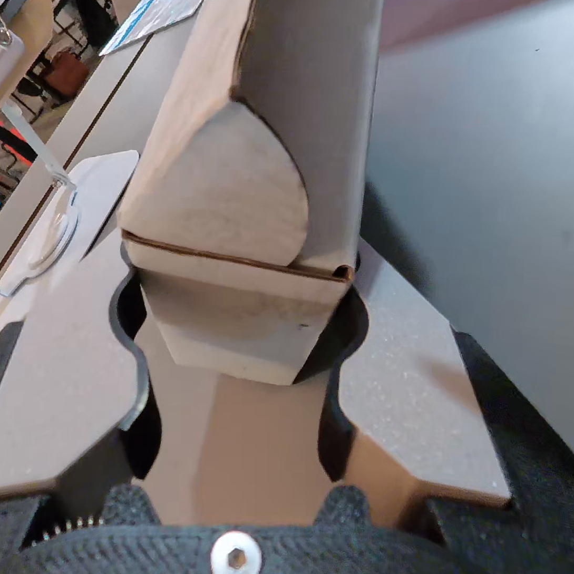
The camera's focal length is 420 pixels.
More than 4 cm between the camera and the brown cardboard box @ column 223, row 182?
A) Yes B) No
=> A
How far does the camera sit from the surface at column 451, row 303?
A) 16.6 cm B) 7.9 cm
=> A
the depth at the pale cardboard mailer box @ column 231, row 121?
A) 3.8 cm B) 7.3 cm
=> B
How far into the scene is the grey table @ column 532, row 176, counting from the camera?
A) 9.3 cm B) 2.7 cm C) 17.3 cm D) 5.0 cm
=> C
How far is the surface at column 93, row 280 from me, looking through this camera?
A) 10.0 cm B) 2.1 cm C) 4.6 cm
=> A
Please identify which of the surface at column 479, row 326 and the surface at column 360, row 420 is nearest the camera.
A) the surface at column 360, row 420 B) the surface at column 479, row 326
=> A
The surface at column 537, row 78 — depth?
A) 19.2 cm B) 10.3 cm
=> A
